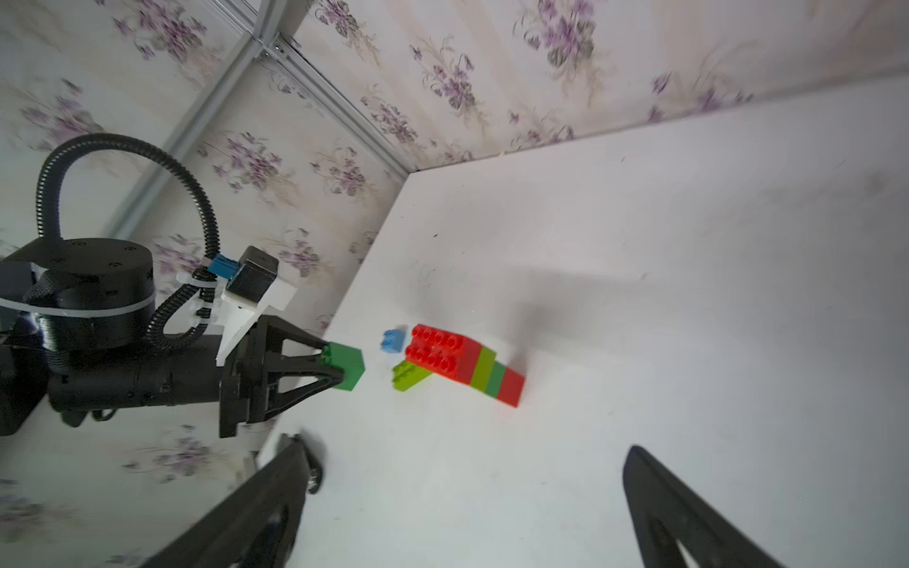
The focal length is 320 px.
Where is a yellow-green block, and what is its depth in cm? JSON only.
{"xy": [487, 356], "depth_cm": 26.9}
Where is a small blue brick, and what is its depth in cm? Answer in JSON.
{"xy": [393, 340], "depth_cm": 51.3}
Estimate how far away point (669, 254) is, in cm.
30.1
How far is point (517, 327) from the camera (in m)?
0.383
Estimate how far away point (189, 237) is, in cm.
61.8
